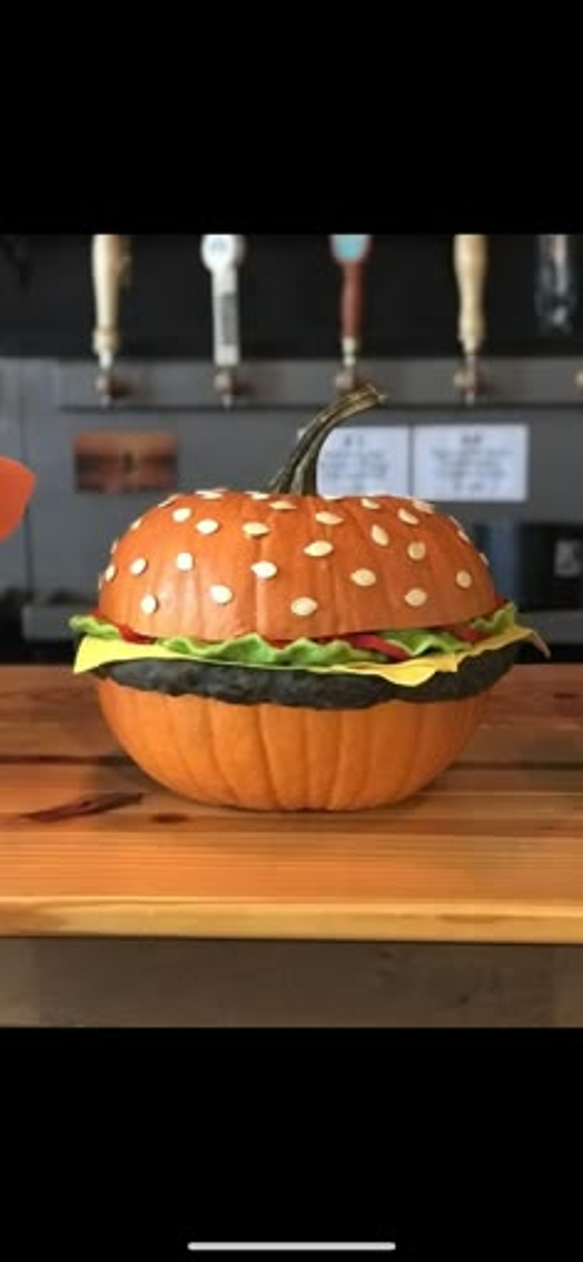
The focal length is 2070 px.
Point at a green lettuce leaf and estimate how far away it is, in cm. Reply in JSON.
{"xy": [312, 648], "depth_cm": 126.0}
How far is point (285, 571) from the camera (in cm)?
128.5
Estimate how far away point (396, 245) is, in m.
2.673
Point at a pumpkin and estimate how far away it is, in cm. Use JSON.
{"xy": [295, 638], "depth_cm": 127.0}
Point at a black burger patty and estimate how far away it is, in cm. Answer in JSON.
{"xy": [307, 685], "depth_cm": 126.2}
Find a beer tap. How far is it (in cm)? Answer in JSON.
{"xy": [109, 307], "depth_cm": 255.6}
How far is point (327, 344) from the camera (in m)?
2.663
